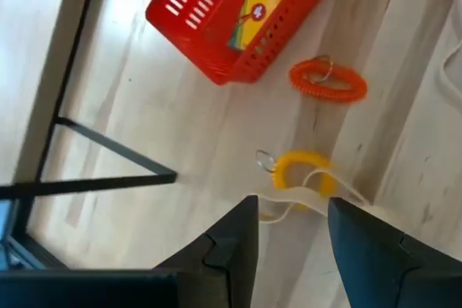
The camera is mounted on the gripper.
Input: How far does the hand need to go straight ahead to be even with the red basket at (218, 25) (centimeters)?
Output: The remaining forward travel before the fingers are even with the red basket at (218, 25) is 22.3 cm.
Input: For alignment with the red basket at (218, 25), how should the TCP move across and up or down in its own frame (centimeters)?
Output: The horizontal and vertical correction to target the red basket at (218, 25) is 5.7 cm to the left and 8.6 cm up.
